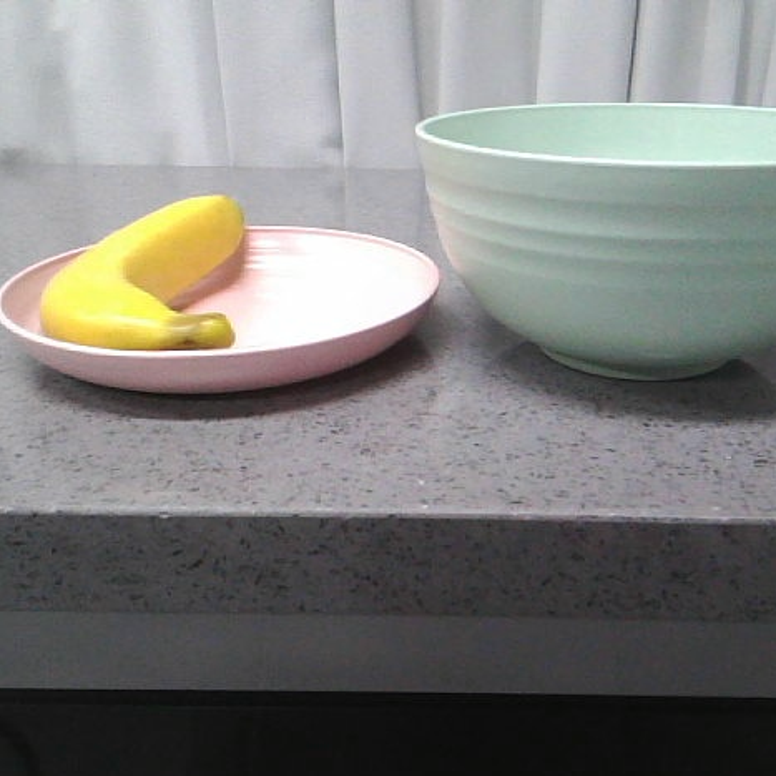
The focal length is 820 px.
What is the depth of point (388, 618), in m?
0.29
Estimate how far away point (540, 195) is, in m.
0.27
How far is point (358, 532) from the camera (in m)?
0.26
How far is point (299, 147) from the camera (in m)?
0.83
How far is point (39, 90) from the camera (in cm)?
81.5
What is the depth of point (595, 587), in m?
0.26
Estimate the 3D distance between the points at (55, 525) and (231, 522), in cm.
5.6
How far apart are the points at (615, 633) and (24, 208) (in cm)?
80.3
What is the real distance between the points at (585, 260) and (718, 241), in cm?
4.3
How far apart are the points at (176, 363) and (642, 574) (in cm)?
17.6
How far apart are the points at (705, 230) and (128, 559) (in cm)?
21.3
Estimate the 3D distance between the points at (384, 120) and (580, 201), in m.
0.60
